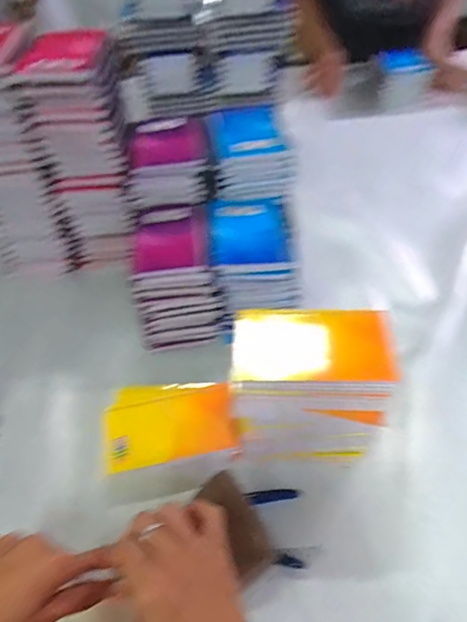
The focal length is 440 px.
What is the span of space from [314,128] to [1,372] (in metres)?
0.71

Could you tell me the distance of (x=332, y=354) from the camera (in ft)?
1.27

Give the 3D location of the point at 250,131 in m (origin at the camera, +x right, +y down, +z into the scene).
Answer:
(0.024, -0.245, 0.635)

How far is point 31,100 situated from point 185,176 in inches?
7.34

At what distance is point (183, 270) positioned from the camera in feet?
1.68

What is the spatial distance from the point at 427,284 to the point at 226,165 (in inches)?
12.75

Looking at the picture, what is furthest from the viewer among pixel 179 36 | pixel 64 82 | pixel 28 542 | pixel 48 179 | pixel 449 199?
pixel 179 36

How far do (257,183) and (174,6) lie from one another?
17.95 inches

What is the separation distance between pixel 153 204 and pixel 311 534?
1.438 feet

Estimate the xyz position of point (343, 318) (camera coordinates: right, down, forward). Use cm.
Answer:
(9.9, 0.8, 40.2)

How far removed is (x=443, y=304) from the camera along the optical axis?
60.3 centimetres

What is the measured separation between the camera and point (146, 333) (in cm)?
55.4

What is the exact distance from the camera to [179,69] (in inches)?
35.60

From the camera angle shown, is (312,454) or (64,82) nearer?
(312,454)

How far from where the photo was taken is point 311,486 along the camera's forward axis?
429mm

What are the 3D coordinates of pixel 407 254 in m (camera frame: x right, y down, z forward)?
(0.263, -0.083, 0.679)

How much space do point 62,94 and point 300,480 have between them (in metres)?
0.49

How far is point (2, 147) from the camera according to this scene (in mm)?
553

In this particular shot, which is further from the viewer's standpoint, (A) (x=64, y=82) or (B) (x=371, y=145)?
(B) (x=371, y=145)

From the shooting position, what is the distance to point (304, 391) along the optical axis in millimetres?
366

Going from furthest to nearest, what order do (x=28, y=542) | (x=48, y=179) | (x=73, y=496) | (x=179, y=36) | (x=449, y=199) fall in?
(x=179, y=36) → (x=449, y=199) → (x=48, y=179) → (x=73, y=496) → (x=28, y=542)

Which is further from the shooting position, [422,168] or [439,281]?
[422,168]

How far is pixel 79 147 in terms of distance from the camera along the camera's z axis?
22.45 inches
